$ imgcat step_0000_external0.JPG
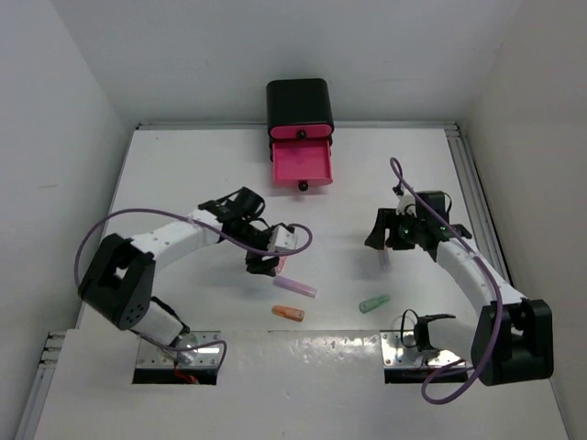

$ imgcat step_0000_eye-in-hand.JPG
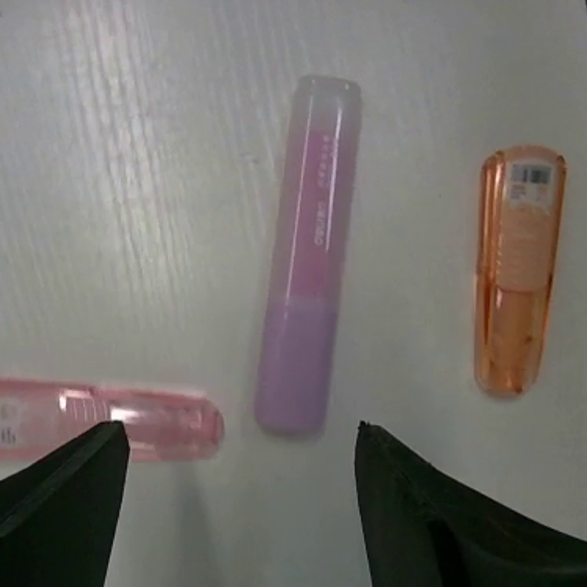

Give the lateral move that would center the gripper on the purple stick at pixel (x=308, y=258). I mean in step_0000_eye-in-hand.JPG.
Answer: Right by 2.2 centimetres
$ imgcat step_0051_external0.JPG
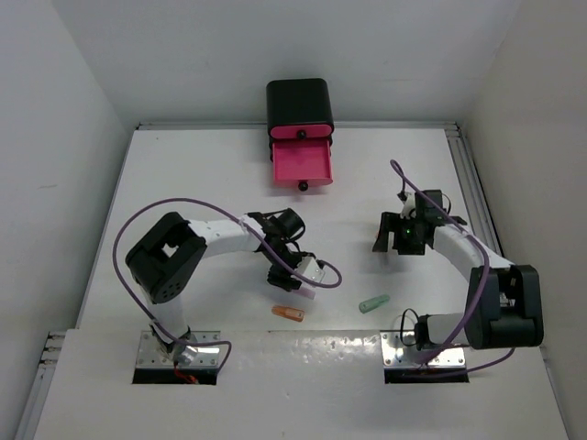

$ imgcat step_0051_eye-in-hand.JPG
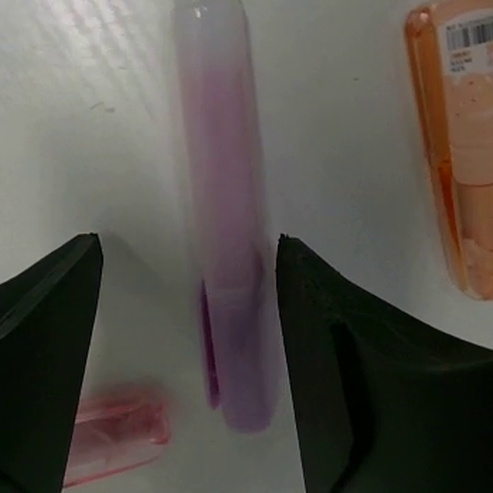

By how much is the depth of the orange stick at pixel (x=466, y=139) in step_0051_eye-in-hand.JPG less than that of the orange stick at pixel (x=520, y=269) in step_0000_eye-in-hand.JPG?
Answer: 6.7 centimetres
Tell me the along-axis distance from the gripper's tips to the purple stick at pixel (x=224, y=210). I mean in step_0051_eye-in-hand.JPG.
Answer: Approx. 0.7 centimetres
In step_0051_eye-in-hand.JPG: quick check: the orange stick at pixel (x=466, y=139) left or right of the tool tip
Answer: Right
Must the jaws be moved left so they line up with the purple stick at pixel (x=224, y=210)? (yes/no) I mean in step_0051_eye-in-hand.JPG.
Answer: No
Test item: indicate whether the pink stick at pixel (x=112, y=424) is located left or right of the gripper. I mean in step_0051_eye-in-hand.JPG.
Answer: Left
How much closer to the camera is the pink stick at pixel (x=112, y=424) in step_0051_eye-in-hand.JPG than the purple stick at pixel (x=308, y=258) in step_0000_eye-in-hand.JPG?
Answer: 4.2 centimetres
